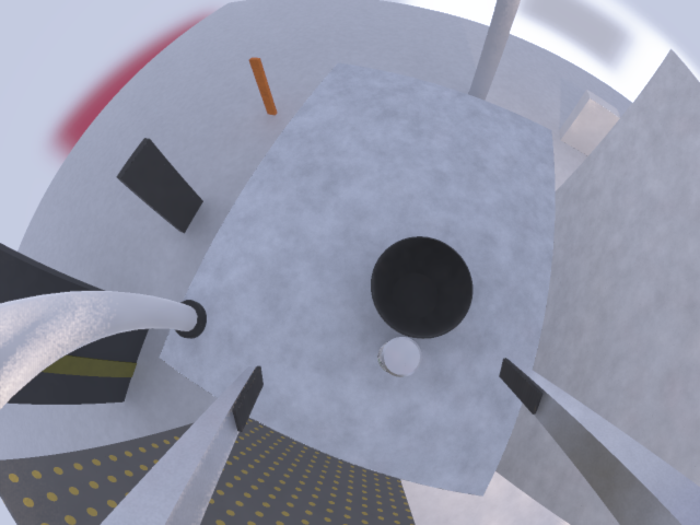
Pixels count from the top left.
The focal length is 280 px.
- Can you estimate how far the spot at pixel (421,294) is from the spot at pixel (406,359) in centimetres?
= 18
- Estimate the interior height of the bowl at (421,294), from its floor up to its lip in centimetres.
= 8
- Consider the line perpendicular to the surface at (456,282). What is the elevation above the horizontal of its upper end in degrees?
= 28
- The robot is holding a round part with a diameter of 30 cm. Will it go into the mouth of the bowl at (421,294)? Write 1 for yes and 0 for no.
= 0
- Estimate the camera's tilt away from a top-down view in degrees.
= 19
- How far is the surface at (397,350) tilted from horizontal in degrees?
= 0
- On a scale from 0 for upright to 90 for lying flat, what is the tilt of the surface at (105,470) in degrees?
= 0
